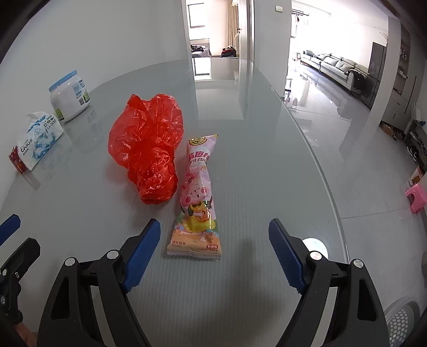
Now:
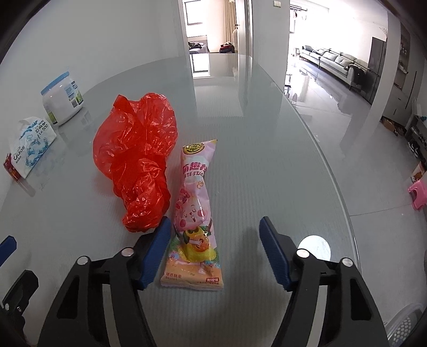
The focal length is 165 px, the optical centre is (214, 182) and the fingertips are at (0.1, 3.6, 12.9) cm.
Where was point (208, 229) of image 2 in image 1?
[209, 203]
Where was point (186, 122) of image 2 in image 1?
[189, 123]
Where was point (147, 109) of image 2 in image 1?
[158, 108]
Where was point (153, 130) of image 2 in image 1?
[164, 126]
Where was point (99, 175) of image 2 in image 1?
[110, 166]
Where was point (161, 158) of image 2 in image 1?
[171, 148]
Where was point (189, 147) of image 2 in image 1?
[194, 140]
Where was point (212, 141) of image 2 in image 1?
[213, 136]
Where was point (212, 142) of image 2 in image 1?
[213, 136]
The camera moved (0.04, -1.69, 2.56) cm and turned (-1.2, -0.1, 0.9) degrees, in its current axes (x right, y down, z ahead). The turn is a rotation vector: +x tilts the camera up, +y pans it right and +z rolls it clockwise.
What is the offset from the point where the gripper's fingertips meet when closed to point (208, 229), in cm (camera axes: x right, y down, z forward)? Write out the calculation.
In image 1: (209, 203)
Lens distortion: small
With the camera's turn undone = (209, 203) rotated by (1.2, 0.1, -0.9) degrees = (210, 200)
Shift in y = 200 − 229 = -29 px
Pixels from centre = 200 − 182 = 18 px
Depth = (focal length × move down − pixels from centre × move ahead) / shift = (165 × (-1.69) − 18 × 2.56) / (-29) = (-278.85 − 46.08) / (-29) = -324.93 / (-29) = 11.2 cm
Right of the camera = (x − centre x) × depth / focal length = (208 − 214) × 11.2 / 165 = -0.4 cm
Down from the camera = (y − centre y) × depth / focal length = (229 − 182) × 11.2 / 165 = 3.2 cm
From the fingertips = (right, down, depth) − fingertips = (-0.4, 3.2, 11.2) − (0.1, 3.6, 12.9) = (-0.5, -0.4, -1.7) cm
Would the fingertips close on that exact spot? yes
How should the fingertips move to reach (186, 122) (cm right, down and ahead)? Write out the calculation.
In image 1: (189, 123)
Lens distortion: small
With the camera's turn undone = (189, 123) rotated by (1.2, 0.1, -0.9) degrees = (188, 119)
Shift in y = 119 − 122 = -3 px, too small to triangulate
Depth ≈ 22.5 cm
Right of the camera ≈ -4.0 cm
Down from the camera ≈ -8.6 cm
From the fingertips = (right, down, depth) − fingertips = (-4.0, -8.6, 22.5) − (0.1, 3.6, 12.9) = (-4.1, -12.2, 9.6) cm
Would the fingertips close on that exact spot? no
